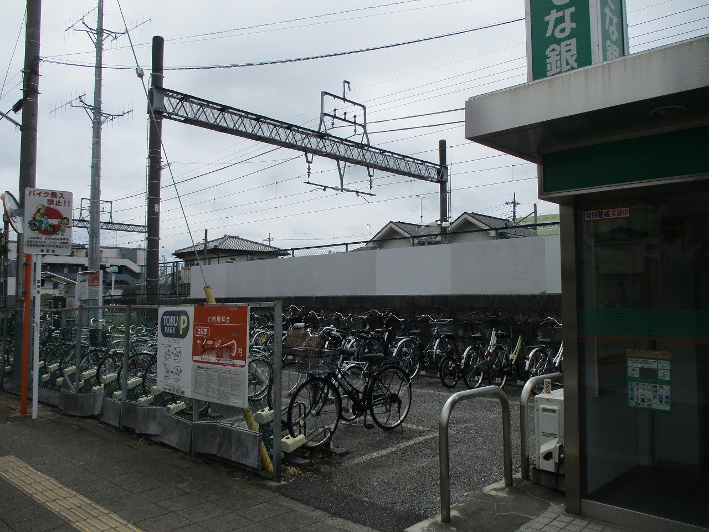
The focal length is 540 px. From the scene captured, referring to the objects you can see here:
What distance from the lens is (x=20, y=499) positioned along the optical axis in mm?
4504

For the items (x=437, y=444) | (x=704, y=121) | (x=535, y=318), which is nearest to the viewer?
(x=704, y=121)

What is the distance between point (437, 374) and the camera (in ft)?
36.0

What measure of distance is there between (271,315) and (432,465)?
2.15m

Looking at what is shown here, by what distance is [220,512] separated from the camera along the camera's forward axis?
4148 mm

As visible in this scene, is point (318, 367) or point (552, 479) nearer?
point (552, 479)

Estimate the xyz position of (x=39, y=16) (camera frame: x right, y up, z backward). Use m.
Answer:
(-5.75, 4.54, -9.77)

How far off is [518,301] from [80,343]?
7.99m

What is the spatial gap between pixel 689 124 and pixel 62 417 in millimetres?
8141

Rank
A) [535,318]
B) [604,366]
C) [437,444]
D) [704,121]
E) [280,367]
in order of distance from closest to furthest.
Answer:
[704,121] → [604,366] → [280,367] → [437,444] → [535,318]

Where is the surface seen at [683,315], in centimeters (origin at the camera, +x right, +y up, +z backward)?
(216, -32, -353)

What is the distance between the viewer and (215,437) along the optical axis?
5277 millimetres

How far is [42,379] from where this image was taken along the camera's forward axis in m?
9.22

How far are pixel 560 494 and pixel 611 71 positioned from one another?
3068 millimetres

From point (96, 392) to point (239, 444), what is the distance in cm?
337

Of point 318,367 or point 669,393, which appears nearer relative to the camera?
point 669,393

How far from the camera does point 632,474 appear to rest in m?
3.83

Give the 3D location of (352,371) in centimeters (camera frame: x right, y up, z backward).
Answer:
(-2, -125, -637)

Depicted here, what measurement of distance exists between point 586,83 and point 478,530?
115 inches

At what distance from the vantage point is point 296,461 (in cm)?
517

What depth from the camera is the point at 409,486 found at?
4.61 meters

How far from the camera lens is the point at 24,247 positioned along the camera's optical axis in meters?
7.86

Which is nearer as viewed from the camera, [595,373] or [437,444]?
[595,373]
